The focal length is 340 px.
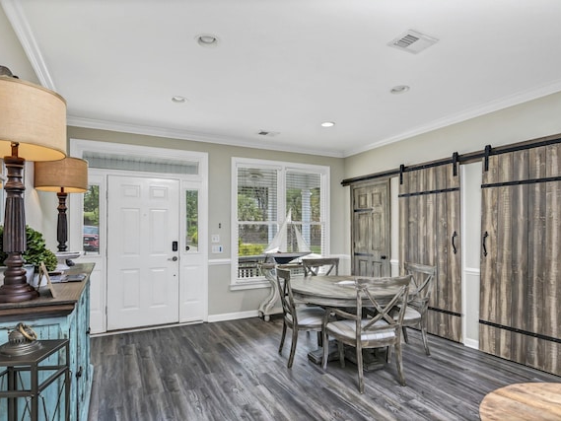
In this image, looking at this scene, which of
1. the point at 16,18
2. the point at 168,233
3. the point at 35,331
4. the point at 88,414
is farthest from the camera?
the point at 168,233

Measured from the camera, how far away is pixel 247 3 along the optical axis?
2008 mm

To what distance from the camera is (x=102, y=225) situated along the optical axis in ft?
14.1

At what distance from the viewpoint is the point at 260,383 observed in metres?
3.00

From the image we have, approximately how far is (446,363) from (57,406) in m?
3.29

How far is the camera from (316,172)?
590cm

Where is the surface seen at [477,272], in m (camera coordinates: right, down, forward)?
(2.19, 0.69, 3.86)

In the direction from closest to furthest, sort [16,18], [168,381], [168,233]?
[16,18], [168,381], [168,233]

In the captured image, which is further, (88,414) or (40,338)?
(88,414)

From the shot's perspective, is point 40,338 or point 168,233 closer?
point 40,338

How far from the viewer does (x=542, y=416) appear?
4.73ft

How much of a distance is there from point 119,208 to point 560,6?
4568 mm

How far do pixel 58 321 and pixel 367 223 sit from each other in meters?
4.65

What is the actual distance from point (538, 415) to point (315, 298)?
6.27 ft

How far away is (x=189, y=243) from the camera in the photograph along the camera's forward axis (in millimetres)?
4820

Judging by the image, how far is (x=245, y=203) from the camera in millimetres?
5299

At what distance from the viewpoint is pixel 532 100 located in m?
3.38

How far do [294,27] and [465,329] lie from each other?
144 inches

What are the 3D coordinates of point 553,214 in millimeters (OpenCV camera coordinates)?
(2482, 36, 3171)

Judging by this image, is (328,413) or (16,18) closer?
(16,18)

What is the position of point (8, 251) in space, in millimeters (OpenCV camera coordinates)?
(-1178, 179, 1463)

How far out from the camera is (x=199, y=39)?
2403 mm

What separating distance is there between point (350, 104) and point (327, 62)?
1.04 metres
